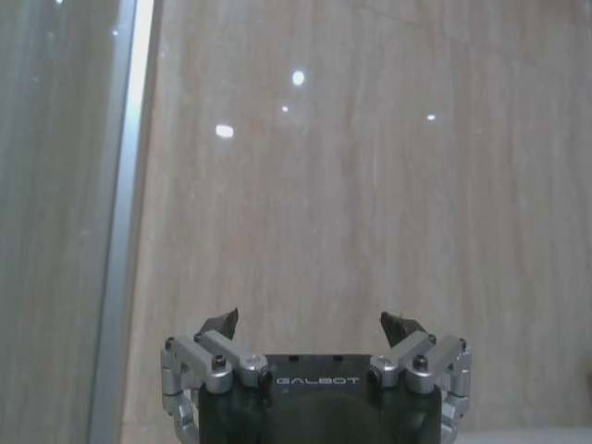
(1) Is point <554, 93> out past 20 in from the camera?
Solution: Yes
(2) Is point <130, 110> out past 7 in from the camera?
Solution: Yes
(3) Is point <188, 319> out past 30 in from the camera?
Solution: No
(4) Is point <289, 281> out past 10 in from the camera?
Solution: Yes
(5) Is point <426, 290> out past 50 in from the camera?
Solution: No
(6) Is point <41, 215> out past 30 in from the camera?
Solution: No
